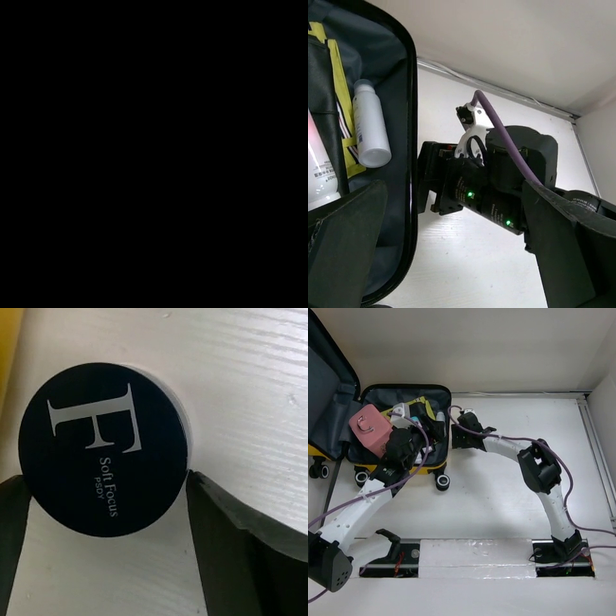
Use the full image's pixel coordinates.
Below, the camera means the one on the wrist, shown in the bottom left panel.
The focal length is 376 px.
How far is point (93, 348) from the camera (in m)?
0.15
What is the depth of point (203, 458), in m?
0.15
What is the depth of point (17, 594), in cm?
17.7
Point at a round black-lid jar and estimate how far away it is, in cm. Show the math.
Position in the image: (106, 452)
Edge pixels: (103, 363), (103, 537)
Size in pixels = 537 − 363 = 174 px
Actual size ≈ 6.3 cm
Depth = focal length × actual size / size in pixels = 376 × 6.3 / 174 = 13.6 cm
